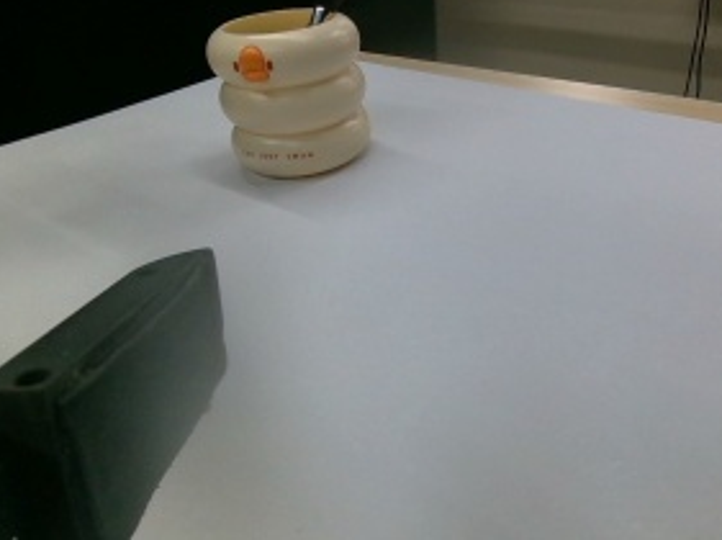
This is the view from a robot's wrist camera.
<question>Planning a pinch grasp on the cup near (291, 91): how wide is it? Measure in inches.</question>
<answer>It measures about 3.8 inches.</answer>
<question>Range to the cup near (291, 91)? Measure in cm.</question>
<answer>Looks like 35.8 centimetres.</answer>
